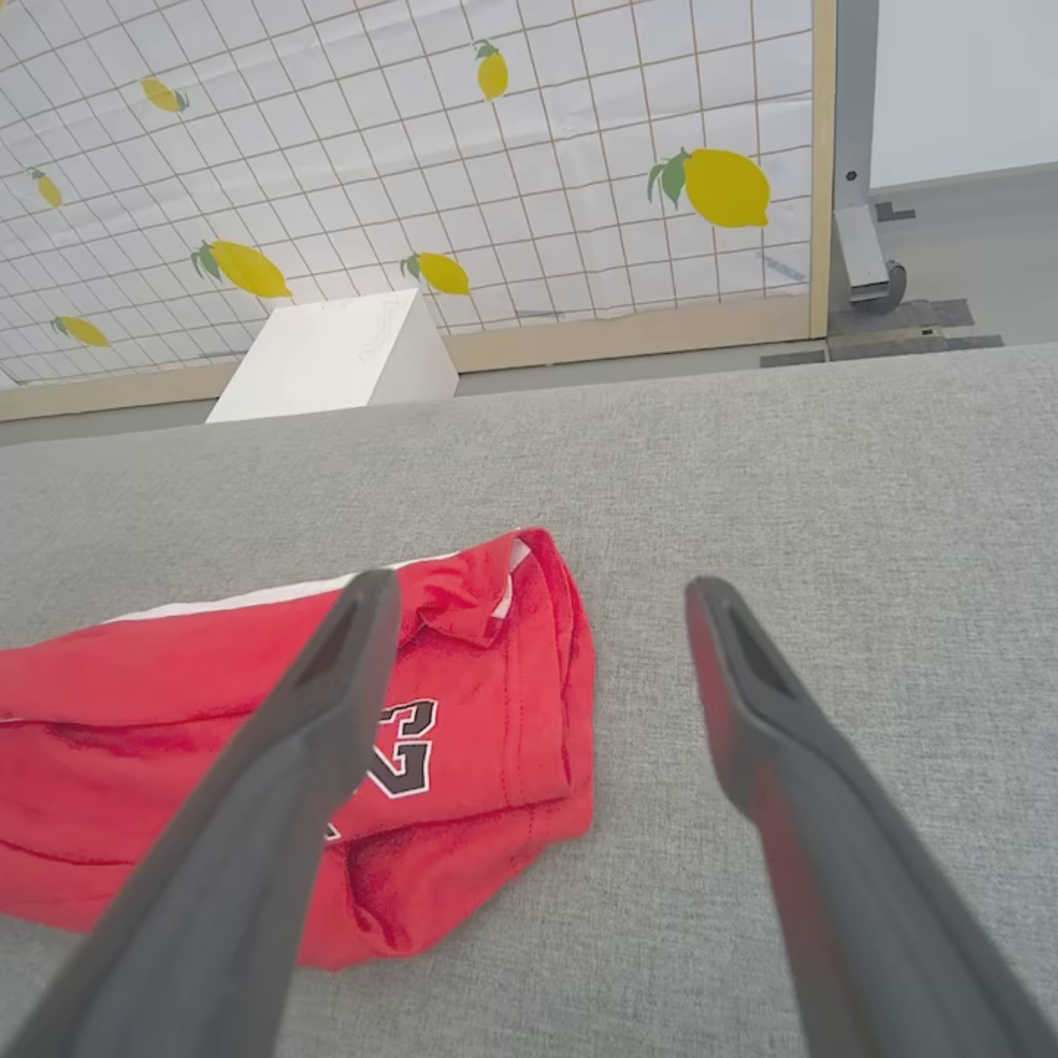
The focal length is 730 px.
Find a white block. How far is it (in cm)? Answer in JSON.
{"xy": [348, 354], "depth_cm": 83.8}
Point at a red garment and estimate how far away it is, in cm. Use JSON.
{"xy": [41, 747], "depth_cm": 25.8}
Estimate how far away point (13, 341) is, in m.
1.112
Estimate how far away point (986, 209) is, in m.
0.843
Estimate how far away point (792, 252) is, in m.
0.757
